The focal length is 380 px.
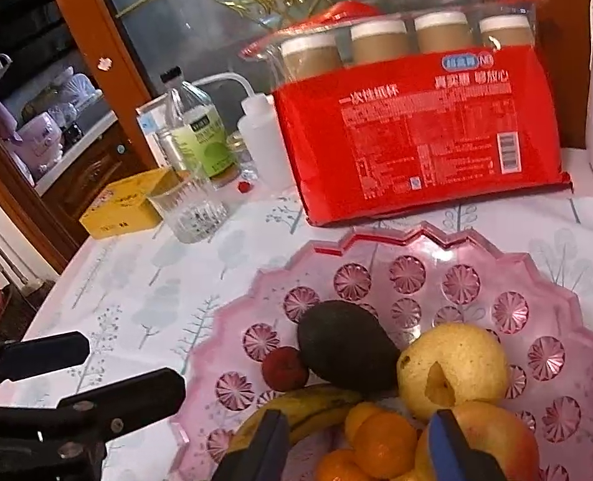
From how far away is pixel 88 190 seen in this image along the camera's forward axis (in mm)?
1386

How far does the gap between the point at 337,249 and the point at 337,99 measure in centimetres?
14.9

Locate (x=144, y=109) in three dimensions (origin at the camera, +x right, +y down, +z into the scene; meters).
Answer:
(-0.273, -0.242, 0.617)

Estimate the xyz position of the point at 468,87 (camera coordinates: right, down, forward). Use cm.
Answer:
(15.2, -15.3, 31.4)

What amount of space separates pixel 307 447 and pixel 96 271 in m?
0.465

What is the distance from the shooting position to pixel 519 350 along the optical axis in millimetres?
215

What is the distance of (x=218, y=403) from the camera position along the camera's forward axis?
0.807 ft

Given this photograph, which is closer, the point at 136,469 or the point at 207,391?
the point at 207,391

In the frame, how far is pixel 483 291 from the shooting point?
0.814ft

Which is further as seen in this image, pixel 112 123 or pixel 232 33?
pixel 112 123

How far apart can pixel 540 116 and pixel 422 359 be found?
282 millimetres

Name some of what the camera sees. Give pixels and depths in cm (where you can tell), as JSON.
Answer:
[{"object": "spotted banana", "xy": [294, 410]}, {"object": "pink cut-glass fruit bowl", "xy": [556, 289]}, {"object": "yellow pear", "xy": [453, 370], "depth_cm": 19.3}, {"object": "red-yellow apple", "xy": [506, 438], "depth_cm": 14.0}, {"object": "dark avocado", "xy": [344, 348], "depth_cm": 23.9}, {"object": "yellow box", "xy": [126, 208], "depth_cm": 56.1}]

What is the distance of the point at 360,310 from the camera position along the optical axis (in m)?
0.251

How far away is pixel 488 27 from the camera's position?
0.308 m

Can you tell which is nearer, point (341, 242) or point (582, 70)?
point (341, 242)

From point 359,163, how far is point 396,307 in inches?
5.89

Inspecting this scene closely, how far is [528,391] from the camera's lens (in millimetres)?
196

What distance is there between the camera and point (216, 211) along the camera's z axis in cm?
49.3
